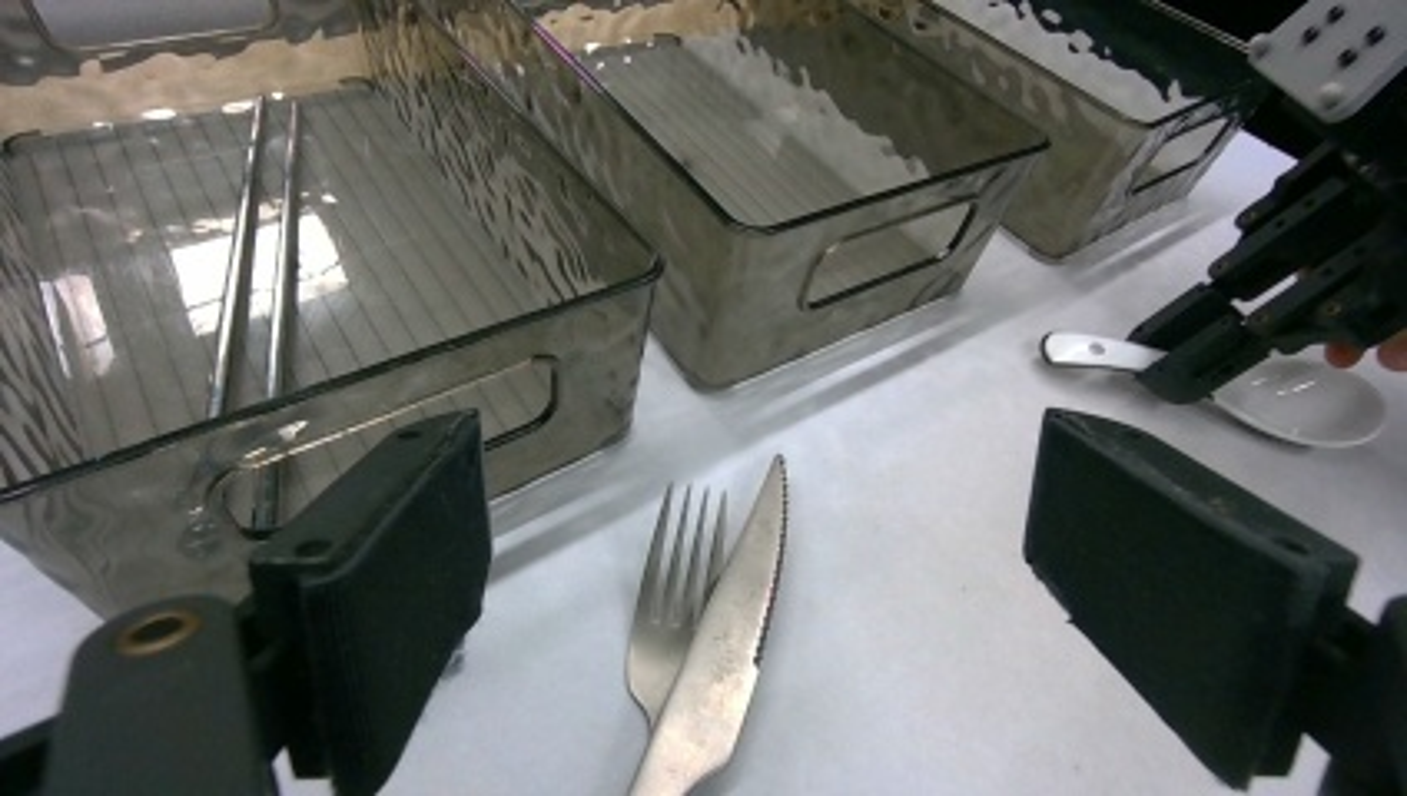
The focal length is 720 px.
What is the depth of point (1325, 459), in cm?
29.7
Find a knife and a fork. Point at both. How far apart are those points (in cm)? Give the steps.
Knife: pixel (705, 708), depth ≈ 18.5 cm
Fork: pixel (675, 588), depth ≈ 21.4 cm
Difference in the image plane ≈ 2.5 cm
Depth difference = 21.4 - 18.5 = 2.9 cm
Total distance = √(difference in the image plane² + depth difference²) = √(2.5² + 2.9²) = 3.8 cm
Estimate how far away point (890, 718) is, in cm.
20.1
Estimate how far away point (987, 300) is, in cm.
33.1
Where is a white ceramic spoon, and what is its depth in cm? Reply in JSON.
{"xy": [1305, 402], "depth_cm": 31.7}
